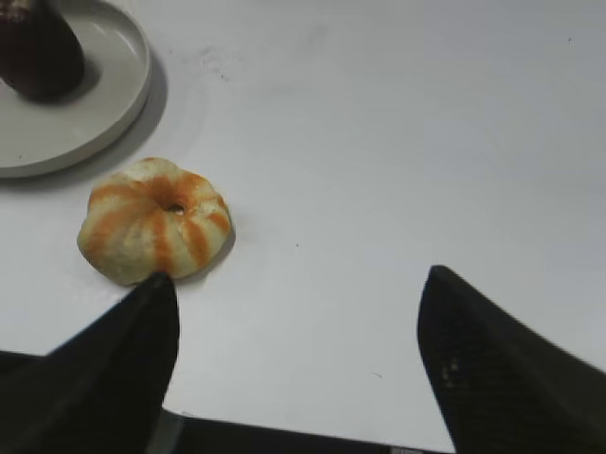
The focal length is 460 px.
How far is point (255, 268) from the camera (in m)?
0.349
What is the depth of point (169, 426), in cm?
29.6
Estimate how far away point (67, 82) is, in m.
0.420
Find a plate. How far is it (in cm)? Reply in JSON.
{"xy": [105, 105], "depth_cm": 42.2}
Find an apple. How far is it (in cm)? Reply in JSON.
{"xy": [37, 52], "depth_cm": 38.5}
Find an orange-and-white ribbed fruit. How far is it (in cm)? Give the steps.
Pixel: (156, 234)
Edges: (77, 244), (223, 201)
Size in pixels = √((223 - 77)² + (244 - 201)²) = 152 px
Real size ≈ 10.5 cm
Depth = focal length × real size / size in pixels = 460 × 10.5 / 152 = 31.8 cm
